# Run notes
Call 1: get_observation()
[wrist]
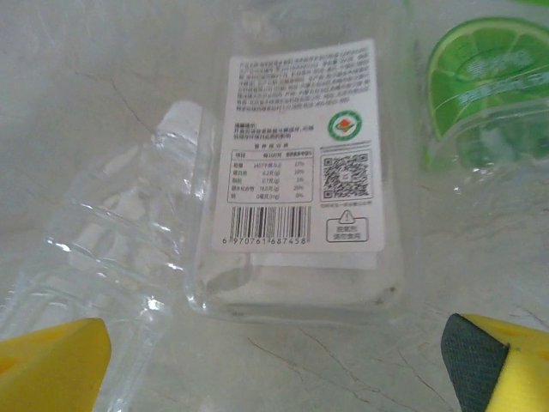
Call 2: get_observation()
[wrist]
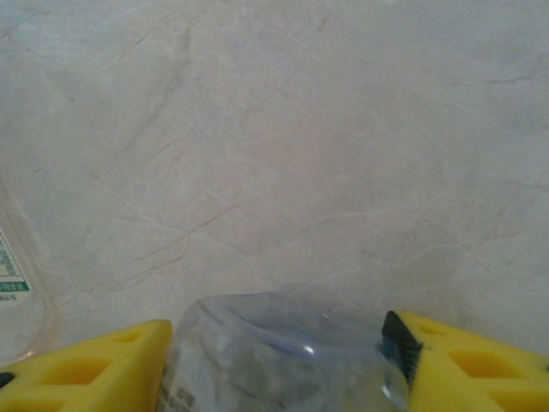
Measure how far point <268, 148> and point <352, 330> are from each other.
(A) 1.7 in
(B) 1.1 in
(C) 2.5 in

C

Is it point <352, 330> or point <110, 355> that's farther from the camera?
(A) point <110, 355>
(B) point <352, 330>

B

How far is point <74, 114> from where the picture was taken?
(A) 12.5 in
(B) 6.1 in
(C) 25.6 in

B

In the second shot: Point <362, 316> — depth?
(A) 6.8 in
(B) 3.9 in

B

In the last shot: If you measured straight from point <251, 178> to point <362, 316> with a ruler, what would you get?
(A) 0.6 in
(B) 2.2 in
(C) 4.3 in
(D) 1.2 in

B

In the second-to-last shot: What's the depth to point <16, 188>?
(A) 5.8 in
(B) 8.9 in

B

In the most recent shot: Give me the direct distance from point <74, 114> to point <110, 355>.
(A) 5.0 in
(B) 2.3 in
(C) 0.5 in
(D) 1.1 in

A

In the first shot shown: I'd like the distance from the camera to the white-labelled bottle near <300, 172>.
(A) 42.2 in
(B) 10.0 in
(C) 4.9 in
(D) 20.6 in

C

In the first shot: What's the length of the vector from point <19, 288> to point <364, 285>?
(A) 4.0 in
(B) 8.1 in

B

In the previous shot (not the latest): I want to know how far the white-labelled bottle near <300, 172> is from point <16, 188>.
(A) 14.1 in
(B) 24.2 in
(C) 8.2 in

C

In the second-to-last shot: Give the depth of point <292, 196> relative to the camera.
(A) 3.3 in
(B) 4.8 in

B

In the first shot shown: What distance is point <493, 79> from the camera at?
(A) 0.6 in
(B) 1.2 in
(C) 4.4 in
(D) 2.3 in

C

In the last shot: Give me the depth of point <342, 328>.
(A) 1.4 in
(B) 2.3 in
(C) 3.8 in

C

